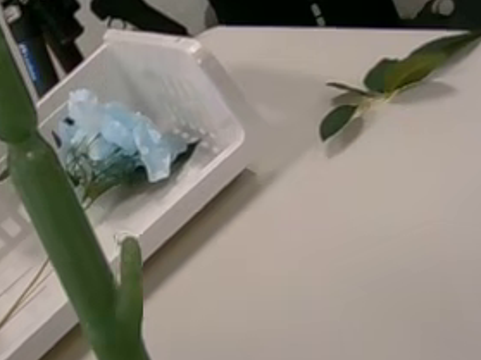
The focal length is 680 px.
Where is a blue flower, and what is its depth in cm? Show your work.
Pixel: (121, 147)
Edges: (96, 198), (136, 112)
Apparent size = √((136 − 96)² + (198 − 112)²) = 95 px
Real size ≈ 9.6 cm
Depth = focal length × real size ÷ apparent size = 680 × 9.6 ÷ 95 = 68.7 cm
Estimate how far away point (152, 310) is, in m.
0.524
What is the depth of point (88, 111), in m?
0.641
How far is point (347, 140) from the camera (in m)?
0.533
